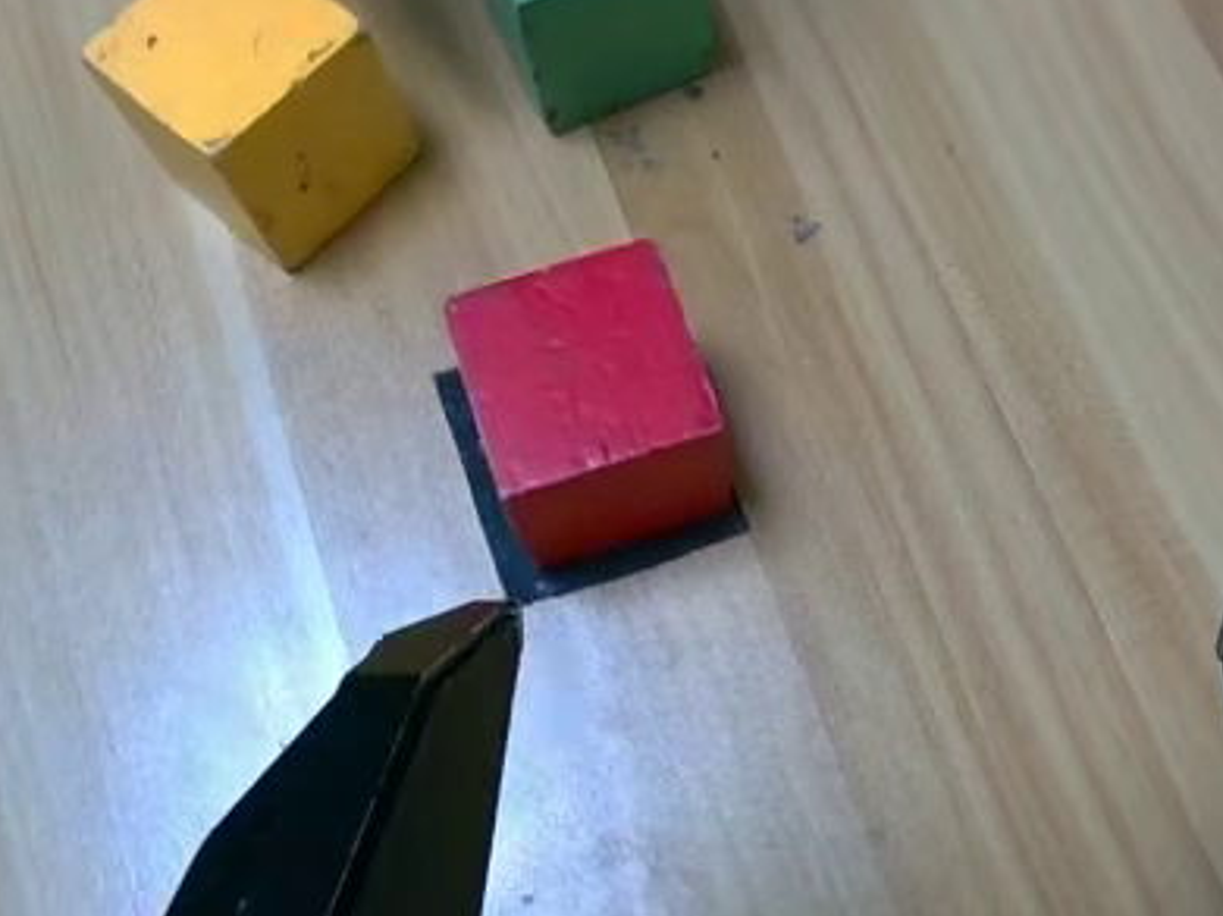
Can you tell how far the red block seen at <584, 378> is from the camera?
21.4cm or so.
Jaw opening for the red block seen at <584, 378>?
About 3.9cm, judging by the image.
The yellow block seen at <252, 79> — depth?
It's 23.4cm away.
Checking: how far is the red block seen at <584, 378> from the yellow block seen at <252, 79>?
About 9.2cm apart.
